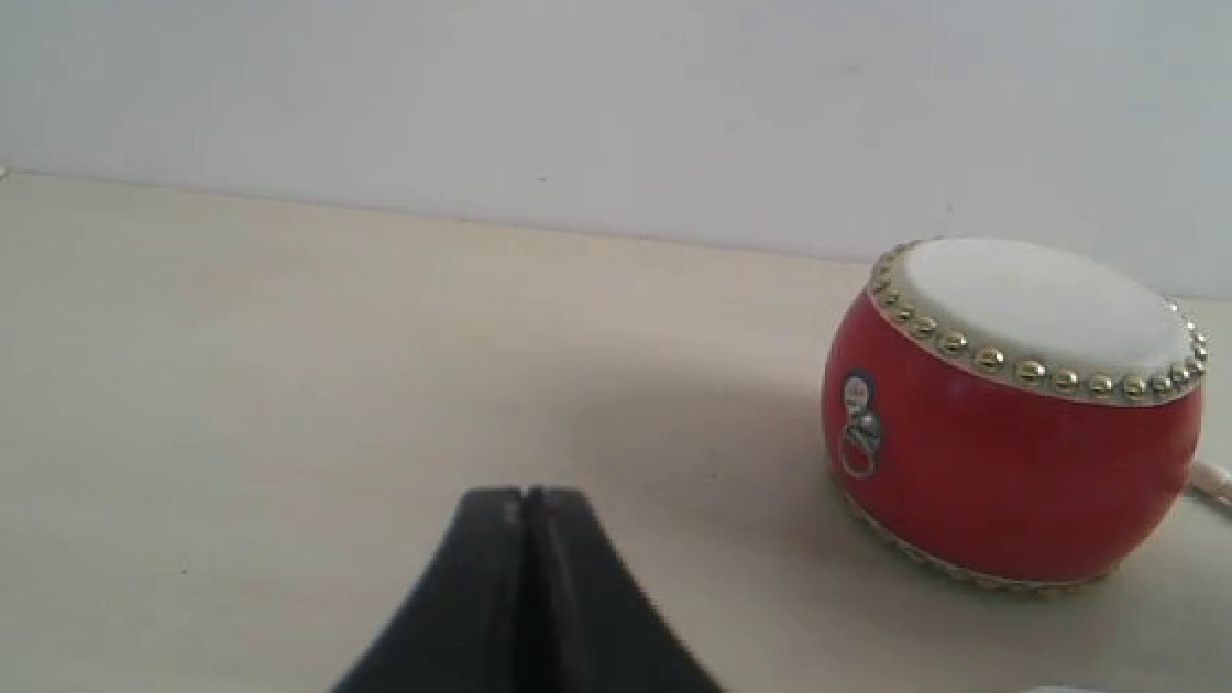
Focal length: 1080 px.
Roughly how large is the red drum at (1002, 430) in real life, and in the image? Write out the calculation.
True span ≈ 14.7 cm
Edges: (954, 576), (1063, 250)
Apparent span = sqrt((1063 - 954)^2 + (576 - 250)^2) = 344 px
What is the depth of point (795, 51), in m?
0.653
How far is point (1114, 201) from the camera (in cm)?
68.4
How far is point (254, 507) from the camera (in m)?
0.442
